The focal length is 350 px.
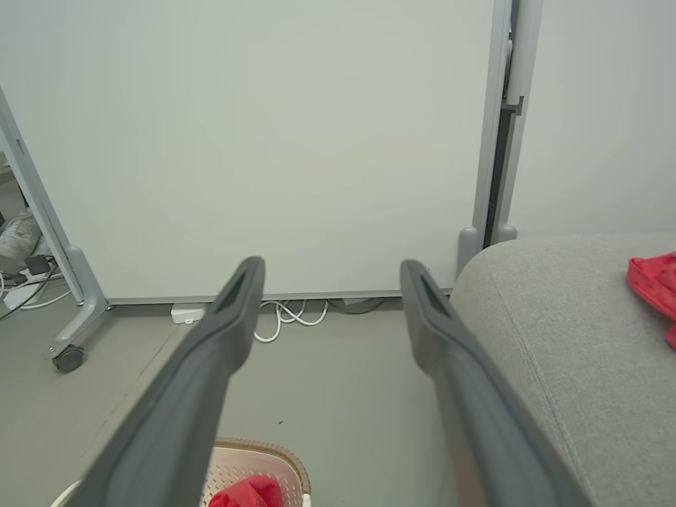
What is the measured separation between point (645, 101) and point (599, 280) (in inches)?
18.22

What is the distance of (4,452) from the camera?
604 millimetres

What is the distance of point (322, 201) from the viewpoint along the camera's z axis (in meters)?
0.722

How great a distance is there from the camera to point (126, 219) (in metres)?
0.772

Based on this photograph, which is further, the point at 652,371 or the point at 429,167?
the point at 429,167

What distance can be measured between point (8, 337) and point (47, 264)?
35.5 centimetres

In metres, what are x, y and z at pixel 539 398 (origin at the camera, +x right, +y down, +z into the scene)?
(0.159, 0.115, 0.269)

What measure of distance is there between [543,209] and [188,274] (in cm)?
81.5

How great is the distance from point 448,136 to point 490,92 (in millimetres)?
100

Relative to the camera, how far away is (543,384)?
27.4 cm

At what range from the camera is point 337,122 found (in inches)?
25.34

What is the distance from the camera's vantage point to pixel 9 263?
49.51 inches

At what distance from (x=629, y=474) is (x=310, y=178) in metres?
0.622

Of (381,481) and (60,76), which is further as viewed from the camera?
(60,76)

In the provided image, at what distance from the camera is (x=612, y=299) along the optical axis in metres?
0.318

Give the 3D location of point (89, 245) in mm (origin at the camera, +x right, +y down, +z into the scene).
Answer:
(-603, -19, 814)

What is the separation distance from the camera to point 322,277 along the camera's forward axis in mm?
819

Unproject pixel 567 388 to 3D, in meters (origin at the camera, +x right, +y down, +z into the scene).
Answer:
(0.176, 0.104, 0.260)

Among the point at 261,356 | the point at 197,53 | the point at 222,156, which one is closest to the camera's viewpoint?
the point at 197,53

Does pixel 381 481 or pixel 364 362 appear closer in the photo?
pixel 381 481

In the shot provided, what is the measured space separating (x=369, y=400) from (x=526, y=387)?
0.422 m

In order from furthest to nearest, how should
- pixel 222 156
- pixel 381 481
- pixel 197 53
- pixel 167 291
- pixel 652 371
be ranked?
pixel 167 291, pixel 222 156, pixel 197 53, pixel 381 481, pixel 652 371

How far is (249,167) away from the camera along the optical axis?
69.5 centimetres
